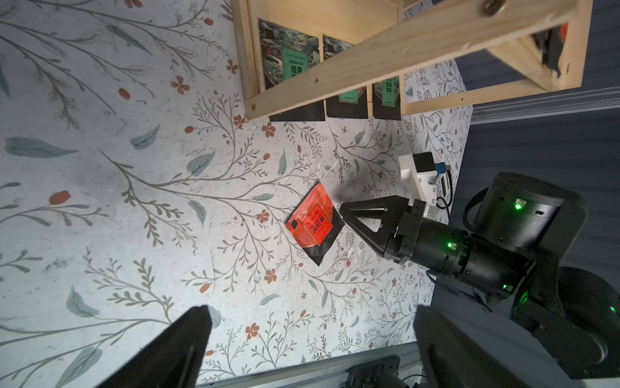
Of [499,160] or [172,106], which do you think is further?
[499,160]

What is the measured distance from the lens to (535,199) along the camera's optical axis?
202mm

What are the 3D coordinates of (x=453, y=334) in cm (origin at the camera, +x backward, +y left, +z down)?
(-7.3, -4.8, 4.4)

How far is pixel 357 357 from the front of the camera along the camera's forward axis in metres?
0.421

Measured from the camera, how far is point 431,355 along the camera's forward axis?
0.083 metres

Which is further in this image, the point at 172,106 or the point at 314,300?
the point at 314,300

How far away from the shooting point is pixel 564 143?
0.582 metres

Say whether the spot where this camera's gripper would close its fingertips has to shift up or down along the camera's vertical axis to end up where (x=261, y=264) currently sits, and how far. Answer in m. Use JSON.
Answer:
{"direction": "down", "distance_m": 0.030}

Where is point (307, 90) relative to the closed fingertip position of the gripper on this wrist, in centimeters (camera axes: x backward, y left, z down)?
(-6.1, 0.2, -12.0)

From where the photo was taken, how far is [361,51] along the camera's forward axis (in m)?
0.117

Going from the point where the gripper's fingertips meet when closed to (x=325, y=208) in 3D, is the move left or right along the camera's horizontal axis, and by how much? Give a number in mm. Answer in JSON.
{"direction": "right", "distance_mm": 23}

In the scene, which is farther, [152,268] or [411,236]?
[411,236]

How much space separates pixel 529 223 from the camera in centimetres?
20.9

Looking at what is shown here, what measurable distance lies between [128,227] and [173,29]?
163 mm

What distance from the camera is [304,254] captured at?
1.008ft

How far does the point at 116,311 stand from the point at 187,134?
15.2cm

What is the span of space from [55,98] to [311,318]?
1.137 feet

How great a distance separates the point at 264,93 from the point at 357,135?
0.201m

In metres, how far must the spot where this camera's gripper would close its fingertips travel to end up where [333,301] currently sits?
0.289

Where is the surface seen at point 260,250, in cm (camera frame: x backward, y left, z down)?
(-26.3, 5.9, 6.4)

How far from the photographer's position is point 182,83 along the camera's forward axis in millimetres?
197

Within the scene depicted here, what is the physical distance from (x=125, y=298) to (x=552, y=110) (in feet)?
3.225

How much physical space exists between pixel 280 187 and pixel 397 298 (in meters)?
0.404

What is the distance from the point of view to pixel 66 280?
0.528 ft

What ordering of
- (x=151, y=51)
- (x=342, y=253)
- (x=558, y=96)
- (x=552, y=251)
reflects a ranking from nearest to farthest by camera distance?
(x=151, y=51)
(x=552, y=251)
(x=342, y=253)
(x=558, y=96)

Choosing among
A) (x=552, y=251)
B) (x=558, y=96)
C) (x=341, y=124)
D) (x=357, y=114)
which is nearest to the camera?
(x=552, y=251)

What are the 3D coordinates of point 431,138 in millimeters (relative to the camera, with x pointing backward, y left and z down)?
(-539, -301, -127)
